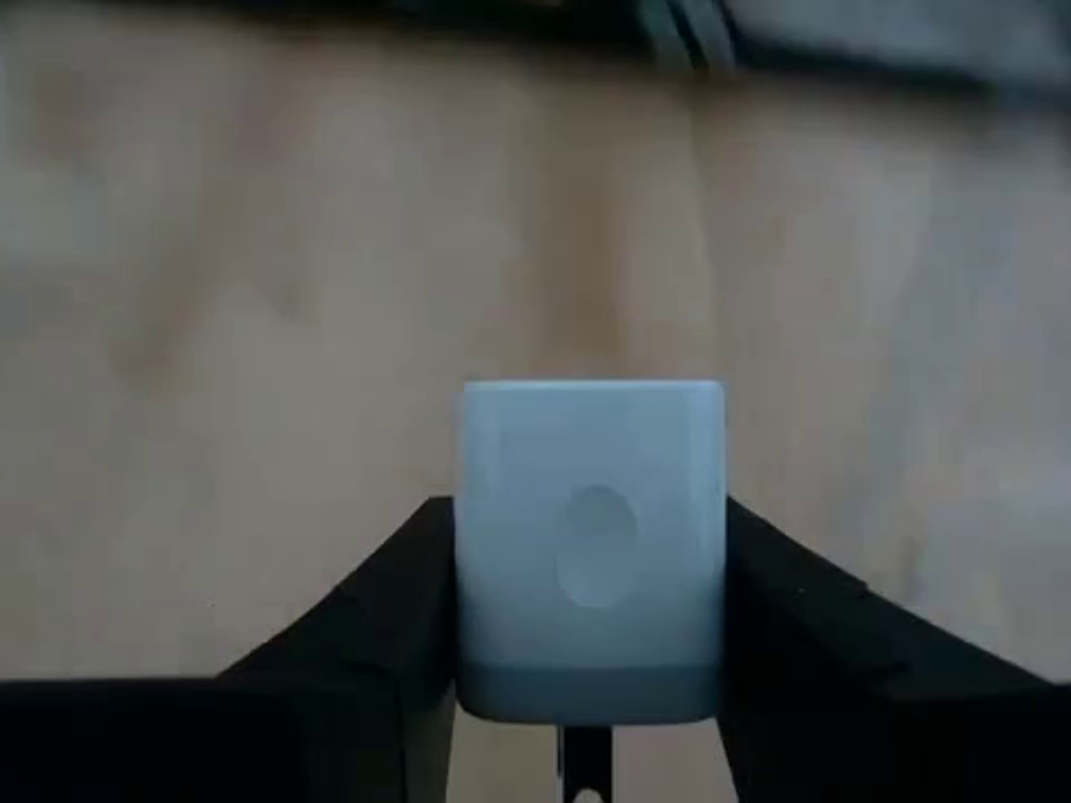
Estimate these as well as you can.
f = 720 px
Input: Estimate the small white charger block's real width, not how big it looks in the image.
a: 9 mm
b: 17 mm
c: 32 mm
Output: c
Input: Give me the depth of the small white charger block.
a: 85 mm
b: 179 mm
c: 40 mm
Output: a
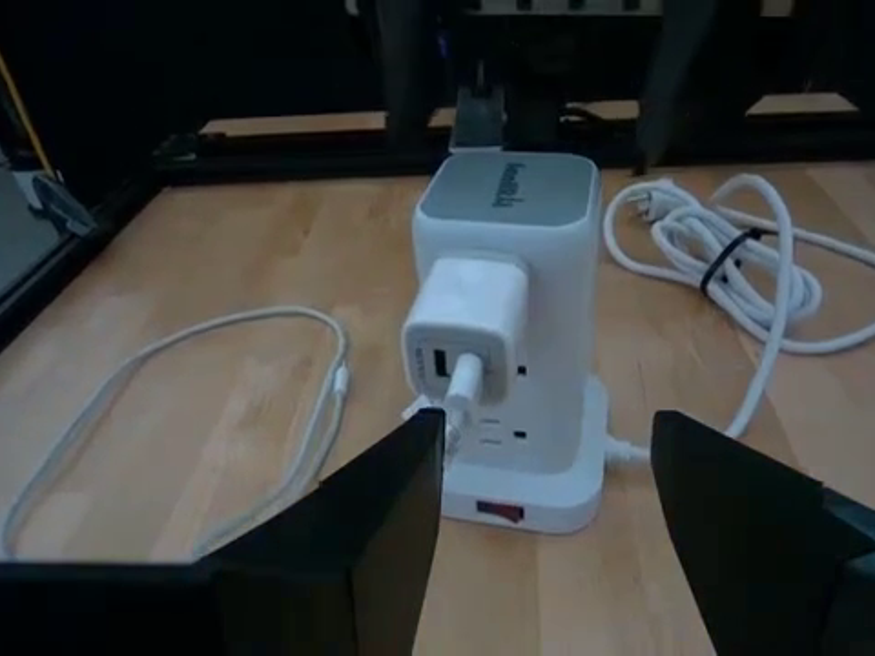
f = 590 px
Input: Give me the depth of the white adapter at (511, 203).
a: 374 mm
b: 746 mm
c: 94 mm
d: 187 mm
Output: d
